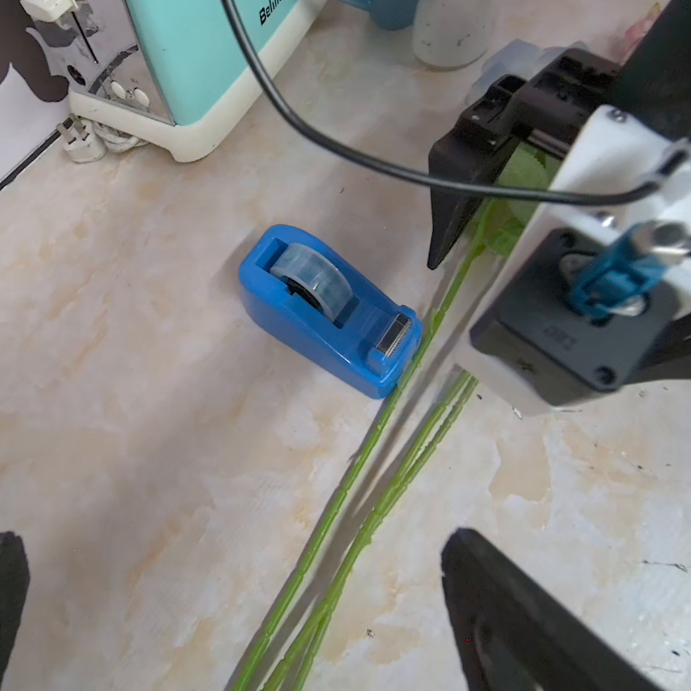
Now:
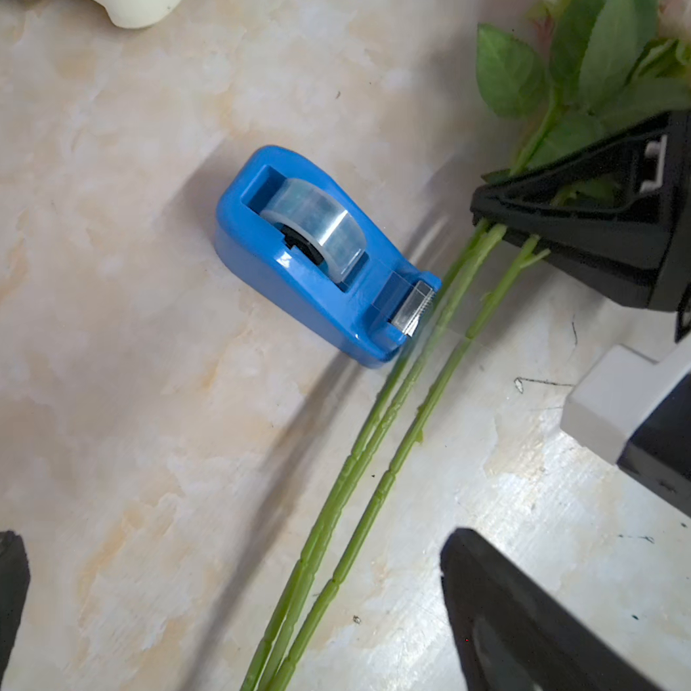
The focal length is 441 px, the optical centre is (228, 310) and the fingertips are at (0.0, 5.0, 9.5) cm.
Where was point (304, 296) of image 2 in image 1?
[309, 334]
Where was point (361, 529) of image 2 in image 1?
[363, 531]
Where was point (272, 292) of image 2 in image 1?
[285, 335]
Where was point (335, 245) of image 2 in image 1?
[322, 286]
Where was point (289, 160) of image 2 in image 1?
[291, 233]
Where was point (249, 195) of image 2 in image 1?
[262, 260]
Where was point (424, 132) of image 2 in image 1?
[413, 211]
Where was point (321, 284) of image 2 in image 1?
[321, 323]
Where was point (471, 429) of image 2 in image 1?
[473, 453]
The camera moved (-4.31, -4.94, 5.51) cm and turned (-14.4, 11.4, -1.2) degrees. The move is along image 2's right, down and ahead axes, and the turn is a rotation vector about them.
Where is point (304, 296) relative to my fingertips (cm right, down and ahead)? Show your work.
In image 1: (309, 334)
Lens distortion: small
Without the rotation = (309, 334) rotated by (14.4, -11.4, 1.2) degrees = (221, 223)
Disparity in x = 221 - 304 = -83 px
Pixels from centre = 221 - 228 = -7 px
Depth = (focal length × move right - pixels from centre × move ahead) / disparity = (441 × (-4.31) - (-7) × 5.51) / (-83) = (-1900.71 - (-38.57)) / (-83) = -1862.14 / (-83) = 22.4 cm
Right of the camera = (x - centre x) × depth / focal length = (304 - 228) × 22.4 / 441 = 3.9 cm
Down from the camera = (y - centre y) × depth / focal length = (296 - 310) × 22.4 / 441 = -0.7 cm
From the fingertips = (right, down, depth) - fingertips = (3.9, -0.7, 22.4) - (0.0, 5.0, 9.5) = (3.9, -5.7, 12.9) cm
Would the fingertips close on that exact spot? no
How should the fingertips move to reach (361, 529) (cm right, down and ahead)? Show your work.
In image 1: (363, 531)
Lens distortion: small
Without the rotation = (363, 531) rotated by (14.4, -11.4, 1.2) degrees = (261, 401)
Disparity in y = 401 - 529 = -128 px
Pixels from centre = 401 - 310 = 91 px
Depth = (focal length × move down - pixels from centre × move ahead) / disparity = (441 × (-4.94) - 91 × 5.51) / (-128) = (-2178.54 - 501.41) / (-128) = -2679.95 / (-128) = 20.9 cm
Right of the camera ≈ 6.3 cm
Down from the camera ≈ 9.7 cm
From the fingertips = (right, down, depth) - fingertips = (6.3, 9.7, 20.9) - (0.0, 5.0, 9.5) = (6.3, 4.7, 11.4) cm
Would the fingertips close on that exact spot? no
